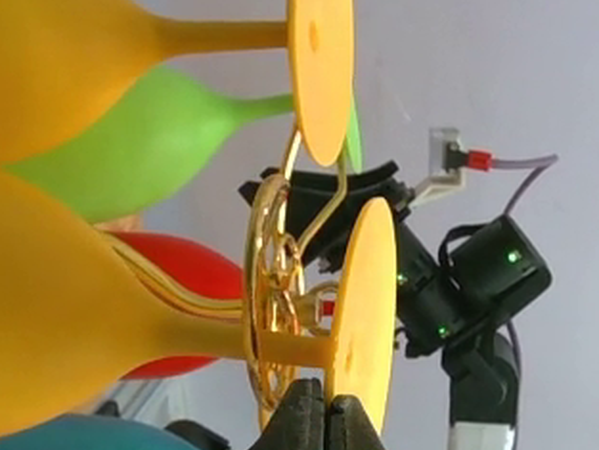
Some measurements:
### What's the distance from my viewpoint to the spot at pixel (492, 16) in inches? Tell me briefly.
33.3 in.

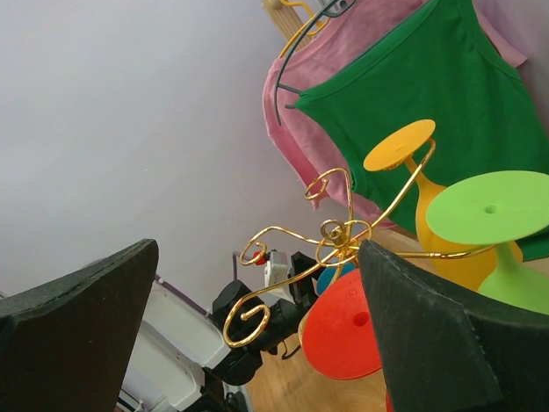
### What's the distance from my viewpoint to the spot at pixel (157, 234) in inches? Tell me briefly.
32.6 in.

